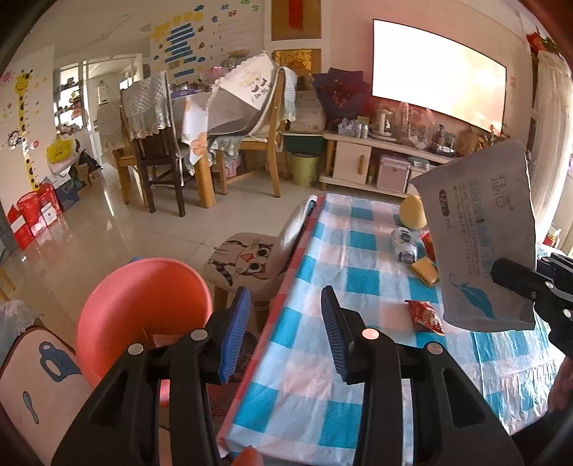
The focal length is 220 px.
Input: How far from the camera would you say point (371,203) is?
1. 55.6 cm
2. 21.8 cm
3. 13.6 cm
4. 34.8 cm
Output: 1
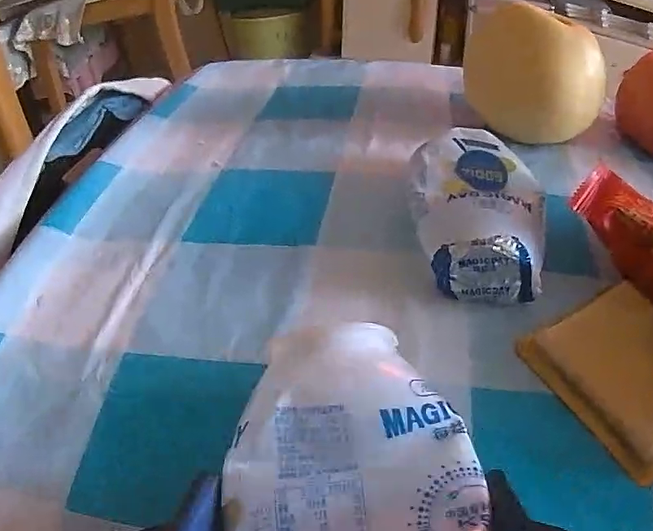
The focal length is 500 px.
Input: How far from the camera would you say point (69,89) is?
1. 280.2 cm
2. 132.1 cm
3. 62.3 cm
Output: 2
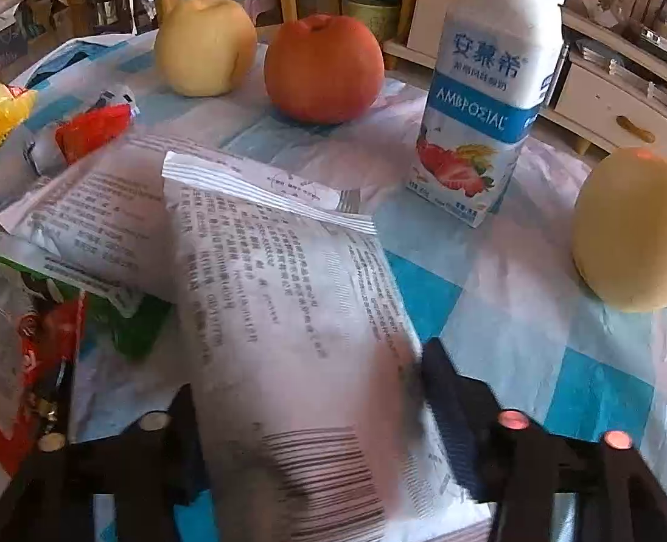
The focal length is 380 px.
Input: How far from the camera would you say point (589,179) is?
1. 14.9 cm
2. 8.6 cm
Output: 1
